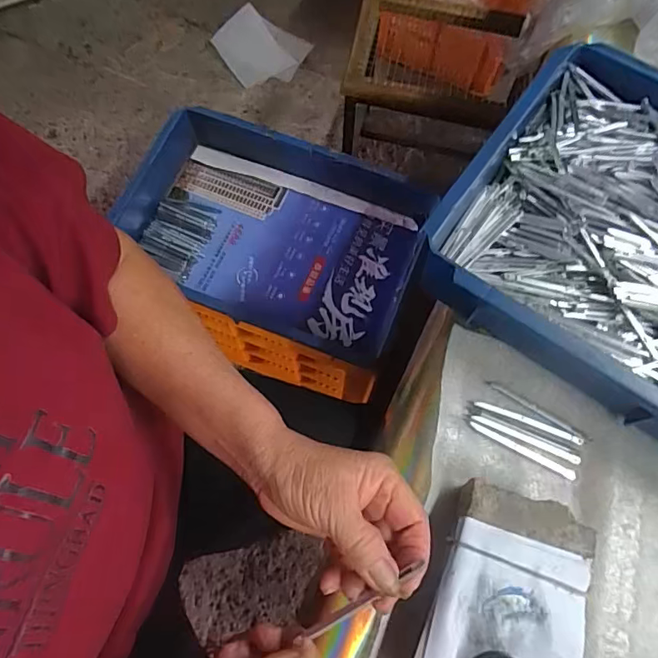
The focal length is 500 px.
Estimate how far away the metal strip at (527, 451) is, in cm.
40.6
